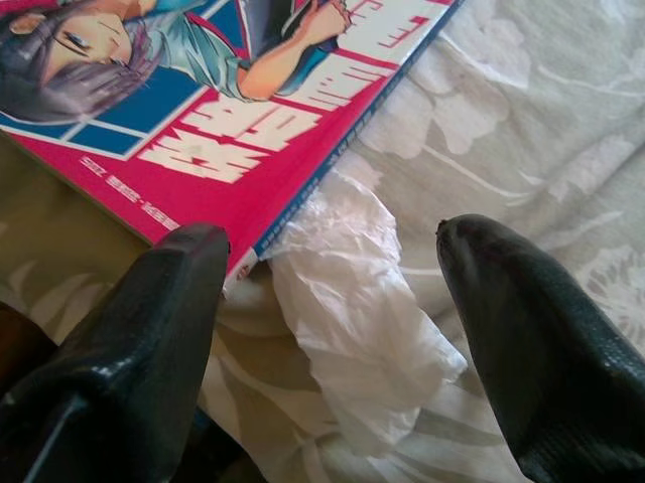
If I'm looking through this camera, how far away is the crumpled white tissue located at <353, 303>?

It's 5 inches away.

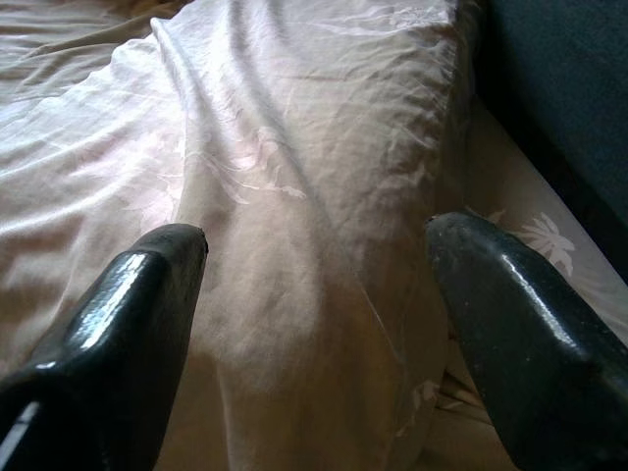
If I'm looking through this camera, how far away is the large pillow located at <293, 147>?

It's 10 inches away.

